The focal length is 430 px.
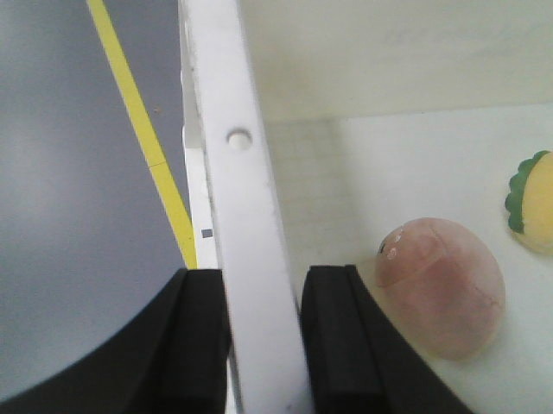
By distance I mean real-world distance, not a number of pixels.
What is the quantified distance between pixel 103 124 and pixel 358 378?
1.463 m

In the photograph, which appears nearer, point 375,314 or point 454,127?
point 375,314

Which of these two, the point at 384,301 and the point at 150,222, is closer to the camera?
the point at 384,301

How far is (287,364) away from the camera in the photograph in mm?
85

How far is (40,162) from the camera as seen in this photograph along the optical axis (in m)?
1.286

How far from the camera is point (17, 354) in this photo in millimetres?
1034

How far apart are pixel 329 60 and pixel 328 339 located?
9.91 inches

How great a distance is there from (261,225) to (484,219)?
1.003 ft

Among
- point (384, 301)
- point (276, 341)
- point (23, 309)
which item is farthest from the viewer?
point (23, 309)

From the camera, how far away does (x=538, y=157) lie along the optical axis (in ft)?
1.137

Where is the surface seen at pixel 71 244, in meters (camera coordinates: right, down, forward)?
(-0.533, 0.155, 1.172)

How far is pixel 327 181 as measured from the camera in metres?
0.351

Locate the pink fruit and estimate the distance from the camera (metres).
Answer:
[441,287], 0.261 metres

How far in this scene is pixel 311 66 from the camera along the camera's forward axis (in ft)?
0.996

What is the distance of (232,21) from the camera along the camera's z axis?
12.0 centimetres

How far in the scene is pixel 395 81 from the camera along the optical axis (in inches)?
13.33

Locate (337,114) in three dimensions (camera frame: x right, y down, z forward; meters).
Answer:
(0.062, -0.064, 0.372)

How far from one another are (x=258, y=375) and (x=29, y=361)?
1.165 m
